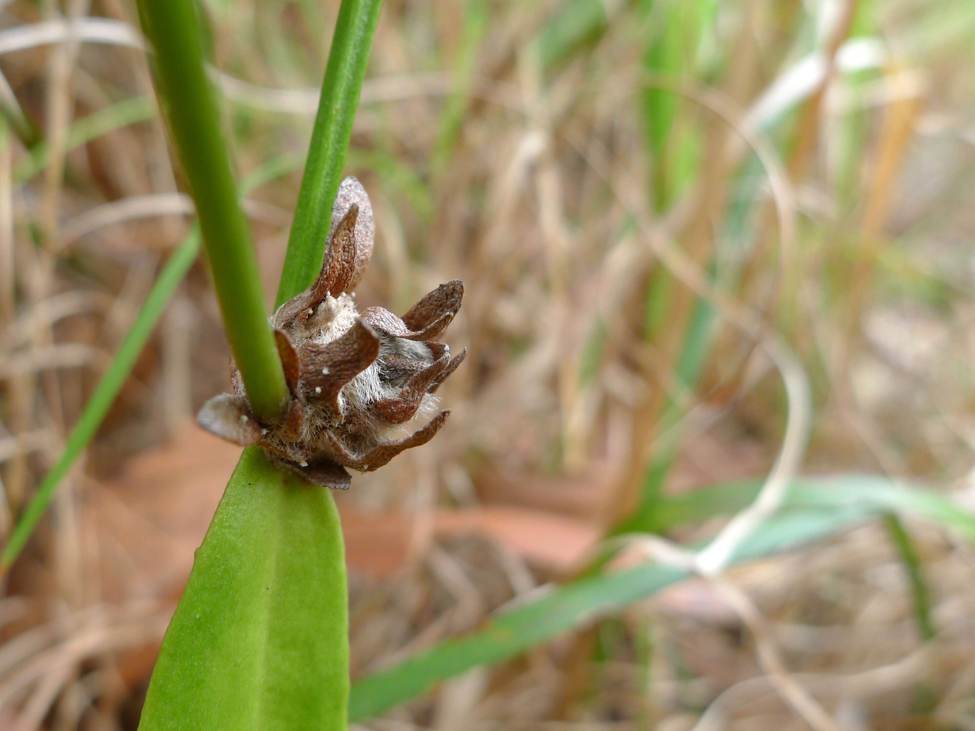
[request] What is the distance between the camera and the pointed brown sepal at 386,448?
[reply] 4.9cm
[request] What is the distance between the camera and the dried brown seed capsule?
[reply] 4.8cm
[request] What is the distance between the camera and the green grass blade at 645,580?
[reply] 9.8cm
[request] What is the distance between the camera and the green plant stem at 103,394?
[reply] 8.0cm
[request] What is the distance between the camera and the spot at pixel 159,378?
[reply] 15.8cm
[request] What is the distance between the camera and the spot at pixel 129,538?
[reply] 13.1cm
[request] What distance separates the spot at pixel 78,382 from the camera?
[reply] 15.0cm
